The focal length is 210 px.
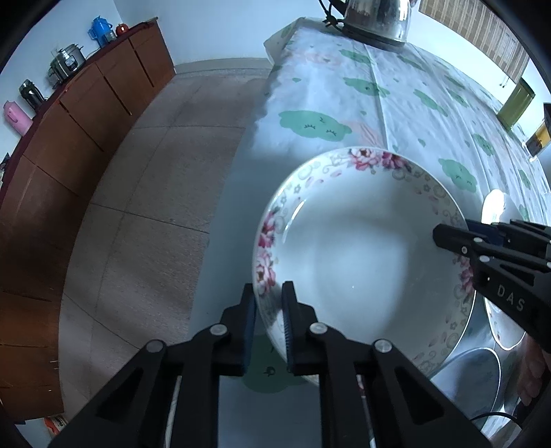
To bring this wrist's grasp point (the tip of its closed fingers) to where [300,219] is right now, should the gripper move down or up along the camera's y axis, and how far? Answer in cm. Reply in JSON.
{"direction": "up", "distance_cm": 4.6}

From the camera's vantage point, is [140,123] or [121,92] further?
[140,123]

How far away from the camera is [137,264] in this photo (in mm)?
1014

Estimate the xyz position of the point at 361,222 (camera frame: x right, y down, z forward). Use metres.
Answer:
(0.069, -0.010, 0.148)

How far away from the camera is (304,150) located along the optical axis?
0.17m

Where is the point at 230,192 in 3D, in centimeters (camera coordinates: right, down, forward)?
(-3.1, -3.5, 16.4)

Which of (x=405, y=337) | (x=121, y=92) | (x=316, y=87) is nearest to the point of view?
(x=405, y=337)

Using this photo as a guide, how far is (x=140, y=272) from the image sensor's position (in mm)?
1001

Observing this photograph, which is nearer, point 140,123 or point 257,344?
point 257,344

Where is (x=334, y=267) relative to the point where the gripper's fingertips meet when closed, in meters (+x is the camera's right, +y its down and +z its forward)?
(0.046, -0.013, 0.010)

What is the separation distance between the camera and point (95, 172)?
1.13 meters

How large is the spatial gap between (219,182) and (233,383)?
112.0 cm

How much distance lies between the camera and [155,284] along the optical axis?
3.215 feet

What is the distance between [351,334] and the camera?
0.416 ft

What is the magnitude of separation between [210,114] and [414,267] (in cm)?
158.6

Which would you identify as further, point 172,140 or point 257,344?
point 172,140

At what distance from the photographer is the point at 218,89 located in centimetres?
141.8

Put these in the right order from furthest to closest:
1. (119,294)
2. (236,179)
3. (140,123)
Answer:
(140,123)
(119,294)
(236,179)

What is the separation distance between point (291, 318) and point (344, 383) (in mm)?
40

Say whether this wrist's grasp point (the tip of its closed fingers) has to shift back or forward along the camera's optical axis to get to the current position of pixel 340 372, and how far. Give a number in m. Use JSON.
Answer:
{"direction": "back", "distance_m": 0.078}

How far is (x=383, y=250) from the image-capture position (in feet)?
0.47

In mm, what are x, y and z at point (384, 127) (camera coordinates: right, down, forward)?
(126, -119, 184)

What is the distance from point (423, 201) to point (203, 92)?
73.86 inches

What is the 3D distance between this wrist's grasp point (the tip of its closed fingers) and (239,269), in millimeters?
28

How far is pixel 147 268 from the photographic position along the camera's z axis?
3.299 feet

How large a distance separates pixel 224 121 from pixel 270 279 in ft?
4.75

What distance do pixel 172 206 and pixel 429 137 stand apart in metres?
1.19
